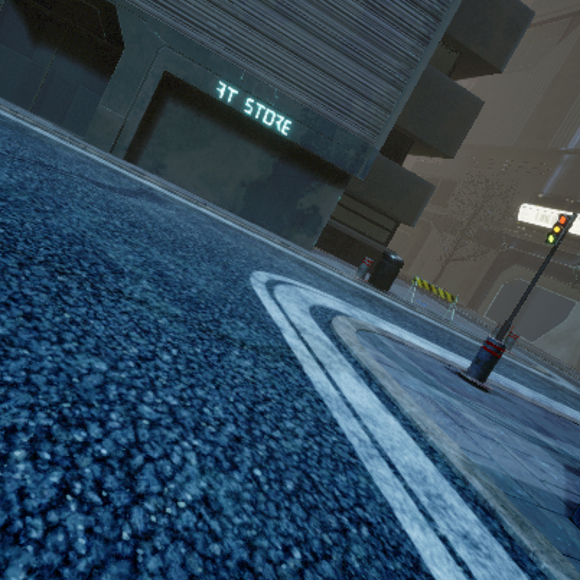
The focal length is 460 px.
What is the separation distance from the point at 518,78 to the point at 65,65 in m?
39.0

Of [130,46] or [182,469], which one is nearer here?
[182,469]

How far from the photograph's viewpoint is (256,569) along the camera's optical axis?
1.39m

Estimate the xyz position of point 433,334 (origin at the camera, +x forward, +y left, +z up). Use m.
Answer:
(9.10, -2.59, -0.75)

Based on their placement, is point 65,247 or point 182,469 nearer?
point 182,469

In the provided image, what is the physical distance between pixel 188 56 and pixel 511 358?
36.3ft

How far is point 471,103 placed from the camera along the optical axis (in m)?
14.8

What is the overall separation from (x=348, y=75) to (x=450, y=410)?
8610 mm

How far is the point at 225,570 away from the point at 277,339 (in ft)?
7.36

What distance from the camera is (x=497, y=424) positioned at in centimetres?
474

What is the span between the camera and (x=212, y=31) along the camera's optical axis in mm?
9312

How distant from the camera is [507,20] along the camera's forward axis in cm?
1423

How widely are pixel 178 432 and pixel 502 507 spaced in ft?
6.46

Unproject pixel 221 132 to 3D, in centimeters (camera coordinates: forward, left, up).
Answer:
(1032, 162, 371)

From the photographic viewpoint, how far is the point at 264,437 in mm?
2089

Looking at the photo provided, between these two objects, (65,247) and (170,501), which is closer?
(170,501)

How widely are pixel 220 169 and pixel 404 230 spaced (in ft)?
117

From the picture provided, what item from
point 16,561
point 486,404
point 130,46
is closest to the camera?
point 16,561

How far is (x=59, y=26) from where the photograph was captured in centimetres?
910

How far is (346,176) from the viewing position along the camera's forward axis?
455 inches

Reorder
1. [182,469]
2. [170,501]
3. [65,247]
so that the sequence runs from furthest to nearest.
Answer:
[65,247]
[182,469]
[170,501]

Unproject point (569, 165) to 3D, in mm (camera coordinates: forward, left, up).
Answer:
(31178, -17614, 8206)

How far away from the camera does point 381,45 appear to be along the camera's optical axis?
10.5 metres
